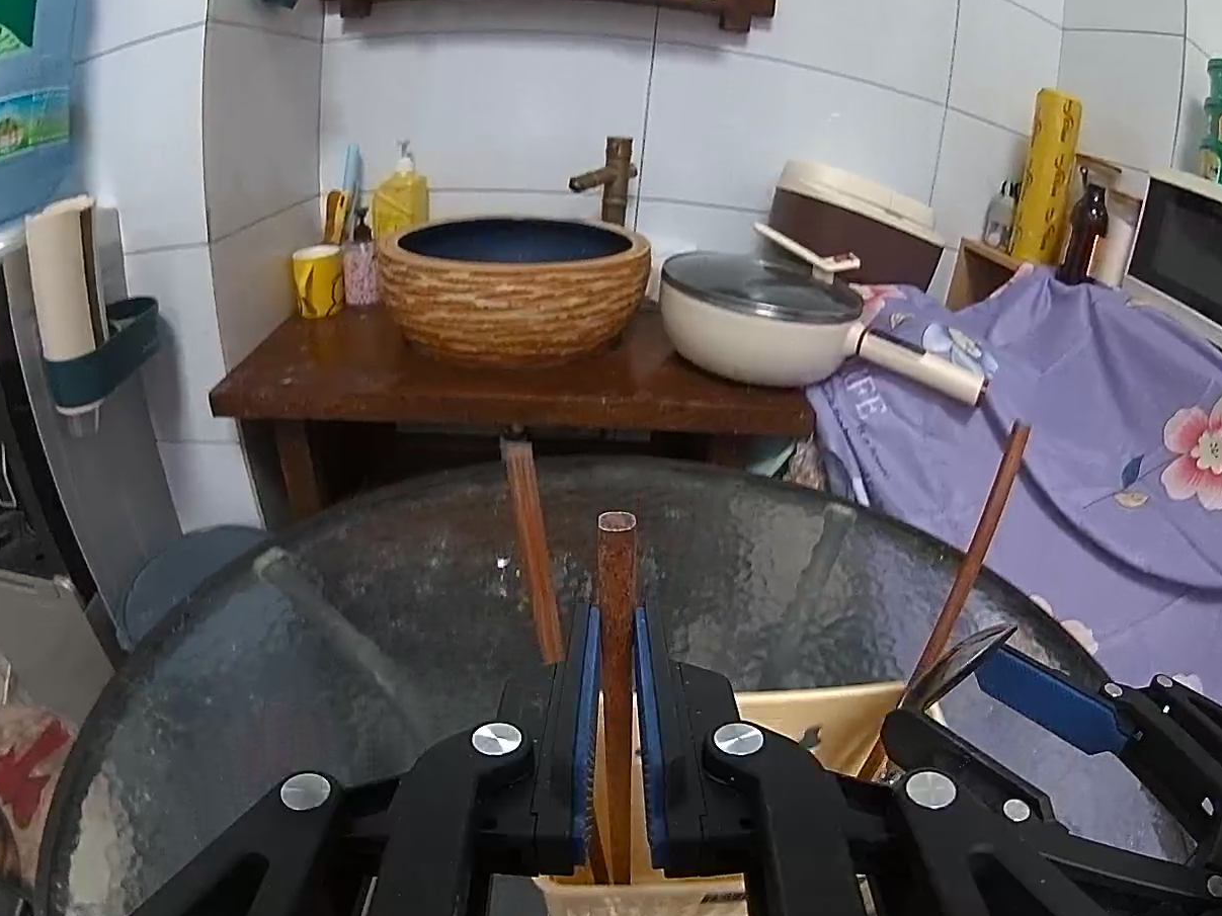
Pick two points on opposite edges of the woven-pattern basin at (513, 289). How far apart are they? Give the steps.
Actual size ≈ 35.2 cm
Edges: (378, 288), (645, 296)
Size in the image = √((645 − 378)² + (296 − 288)²) = 267 px
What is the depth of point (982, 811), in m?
0.059
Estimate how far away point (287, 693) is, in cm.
34.2
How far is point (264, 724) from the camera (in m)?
0.318
